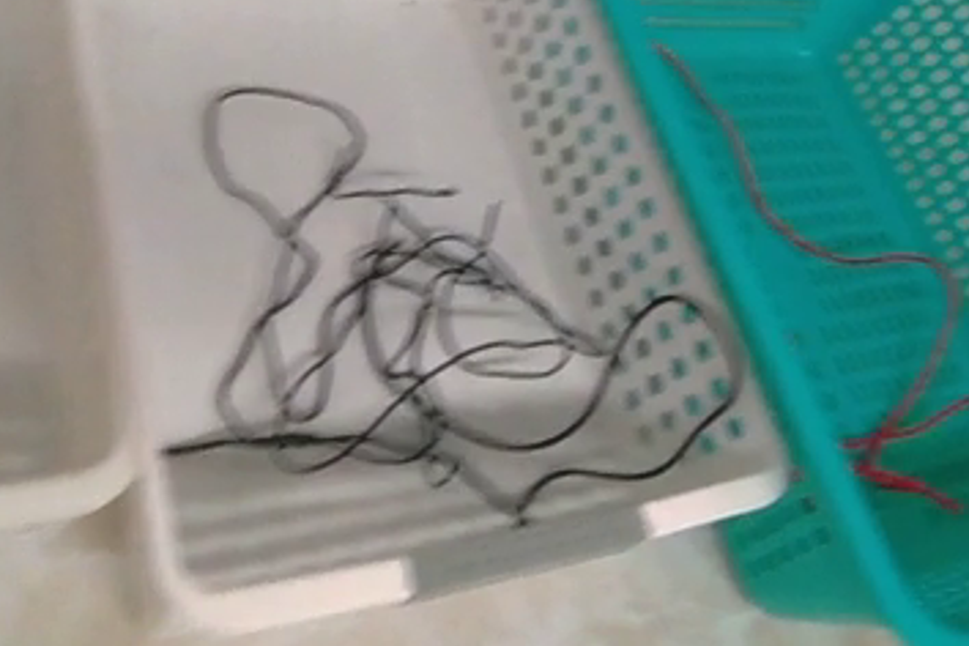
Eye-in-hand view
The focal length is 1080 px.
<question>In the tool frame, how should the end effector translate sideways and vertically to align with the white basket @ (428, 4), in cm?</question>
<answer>Left by 2.4 cm, down by 7.9 cm.</answer>
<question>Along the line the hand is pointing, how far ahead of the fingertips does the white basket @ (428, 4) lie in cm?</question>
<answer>43.9 cm.</answer>
